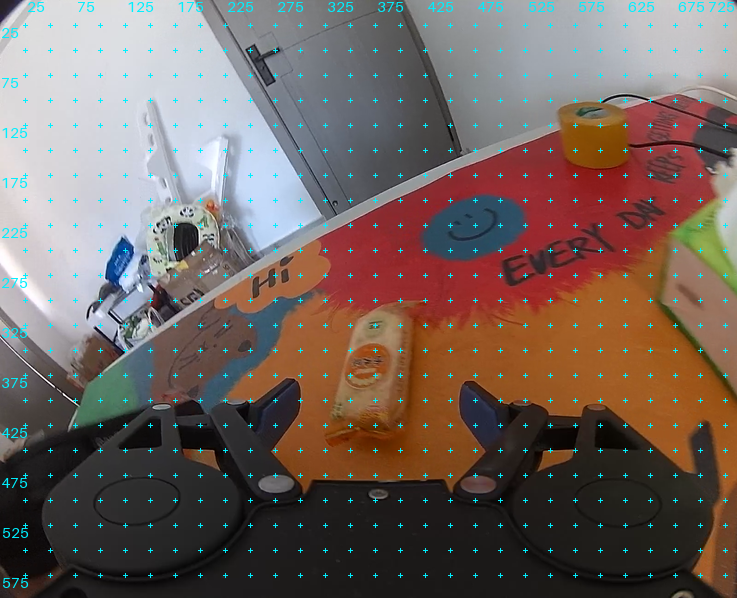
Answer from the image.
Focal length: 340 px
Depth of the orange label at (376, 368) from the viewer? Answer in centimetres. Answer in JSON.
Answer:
{"value_cm": 19.6}
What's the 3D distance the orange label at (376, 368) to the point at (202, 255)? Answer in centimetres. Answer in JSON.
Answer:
{"value_cm": 148.9}
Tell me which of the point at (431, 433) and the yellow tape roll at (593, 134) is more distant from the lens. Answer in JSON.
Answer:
{"value": "yellow tape roll at (593, 134)"}
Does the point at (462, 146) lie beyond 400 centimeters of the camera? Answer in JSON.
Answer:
{"value": false}
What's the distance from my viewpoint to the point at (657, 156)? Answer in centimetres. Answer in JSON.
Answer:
{"value_cm": 24.7}
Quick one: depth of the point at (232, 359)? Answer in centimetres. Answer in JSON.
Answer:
{"value_cm": 29.6}
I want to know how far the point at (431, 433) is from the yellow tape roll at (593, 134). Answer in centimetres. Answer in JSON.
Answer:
{"value_cm": 30.0}
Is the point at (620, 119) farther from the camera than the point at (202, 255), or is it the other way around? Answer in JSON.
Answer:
{"value": "point at (202, 255)"}
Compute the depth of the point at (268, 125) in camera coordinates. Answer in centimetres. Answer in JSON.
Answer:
{"value_cm": 142.6}
